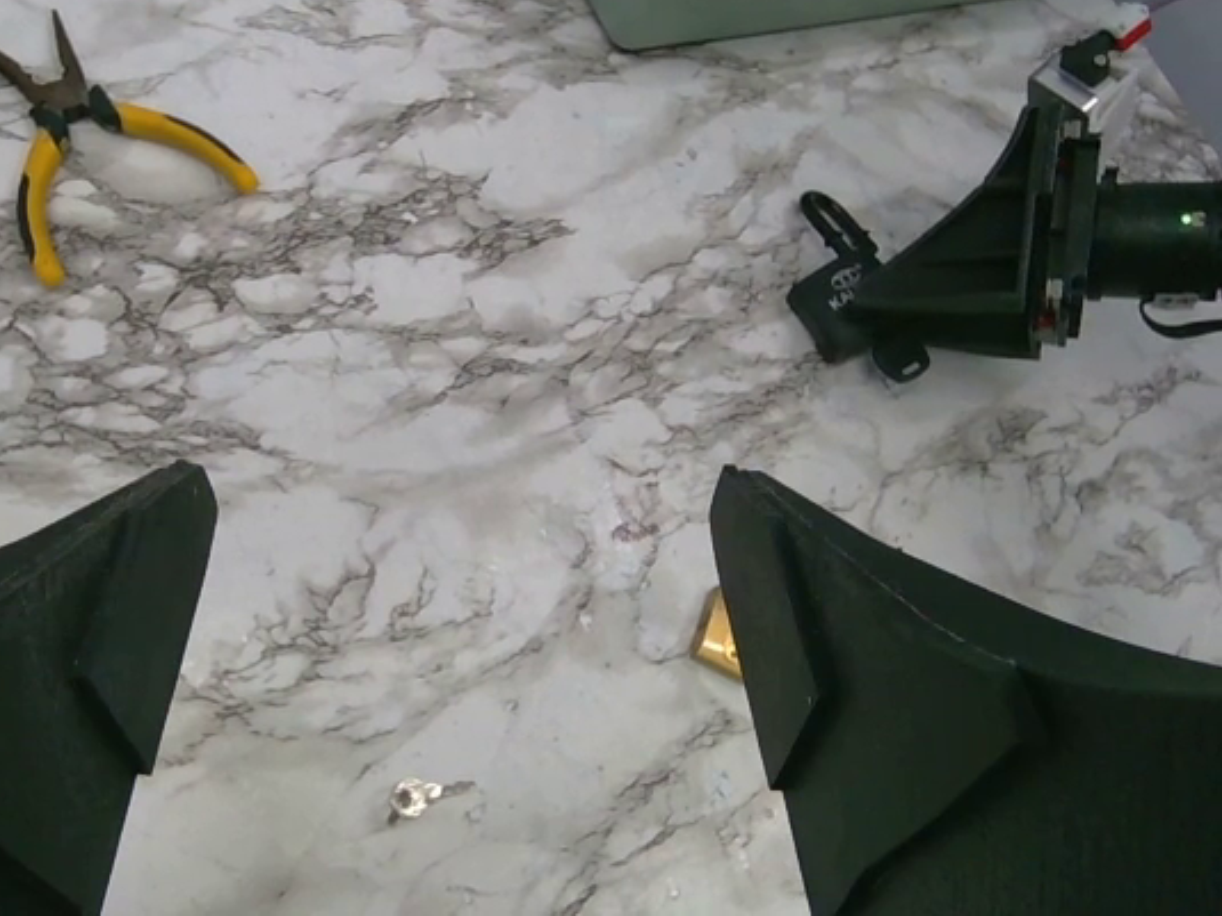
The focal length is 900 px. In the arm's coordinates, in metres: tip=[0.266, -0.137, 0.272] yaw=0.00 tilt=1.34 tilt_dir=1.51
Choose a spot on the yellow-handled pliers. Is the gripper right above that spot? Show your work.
Yellow-handled pliers: at (65, 103)
Going straight down, the gripper lands at: (332, 688)
Gap right in the image ≈ -0.154 m
Gap up in the image ≈ 0.267 m
Image right, in the arm's axes = (cos(yaw), sin(yaw)) = (cos(0.00), sin(0.00)) = (1.000, 0.000)
Image up, in the arm's axes = (-sin(yaw), cos(yaw)) = (0.000, 1.000)
Move = gap right × image right + gap up × image up = -0.154 × (1.000, 0.000) + 0.267 × (0.000, 1.000) = (-0.154, 0.267) m
New position = tip + move = (0.266, -0.137) + (-0.154, 0.267) = (0.112, 0.130) m
Length of the move = √((-0.154)² + 0.267²) = 0.308 m
Lined up (within 0.02 m)? 0.308 ≥ 0.02, so no
